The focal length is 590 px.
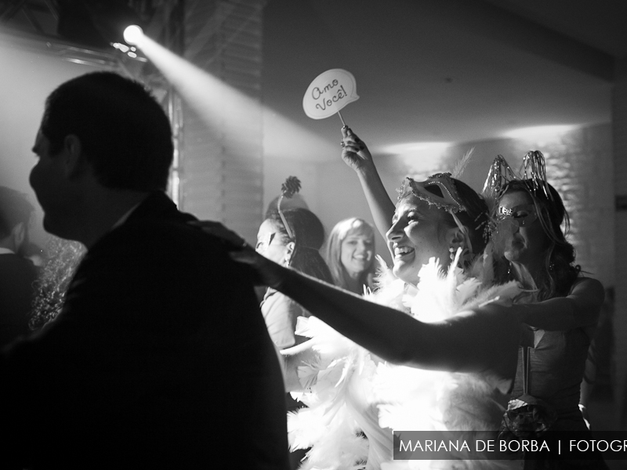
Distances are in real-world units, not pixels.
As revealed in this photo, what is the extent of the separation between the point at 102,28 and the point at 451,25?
9.16ft

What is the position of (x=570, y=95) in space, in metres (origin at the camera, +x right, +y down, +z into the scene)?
(2.93, -1.58, 6.63)

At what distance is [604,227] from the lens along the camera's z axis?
8.07 m

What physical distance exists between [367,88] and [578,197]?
426 cm

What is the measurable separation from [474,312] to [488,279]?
1.28ft

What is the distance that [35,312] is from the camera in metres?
2.25

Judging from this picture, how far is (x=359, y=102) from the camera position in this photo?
15.8 ft

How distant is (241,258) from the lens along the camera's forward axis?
82 cm

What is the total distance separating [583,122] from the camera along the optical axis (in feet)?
26.0

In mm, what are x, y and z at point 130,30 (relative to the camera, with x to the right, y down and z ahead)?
(-1092, -1224, 3502)

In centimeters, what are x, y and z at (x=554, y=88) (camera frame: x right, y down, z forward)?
(256, -156, 621)

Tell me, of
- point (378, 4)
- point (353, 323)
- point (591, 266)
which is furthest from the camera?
point (591, 266)

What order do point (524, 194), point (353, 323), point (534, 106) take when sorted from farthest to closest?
point (534, 106) → point (524, 194) → point (353, 323)

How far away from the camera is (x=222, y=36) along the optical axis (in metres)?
3.47

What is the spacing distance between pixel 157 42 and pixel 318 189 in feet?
5.00

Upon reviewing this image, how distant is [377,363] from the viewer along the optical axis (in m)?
1.44

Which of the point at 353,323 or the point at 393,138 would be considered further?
the point at 393,138

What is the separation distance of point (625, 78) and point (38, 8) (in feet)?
18.7

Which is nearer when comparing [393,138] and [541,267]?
[541,267]

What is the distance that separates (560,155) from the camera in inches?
319

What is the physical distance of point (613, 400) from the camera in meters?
6.00

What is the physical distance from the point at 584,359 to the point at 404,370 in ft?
2.44

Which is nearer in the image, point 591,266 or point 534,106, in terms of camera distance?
point 534,106
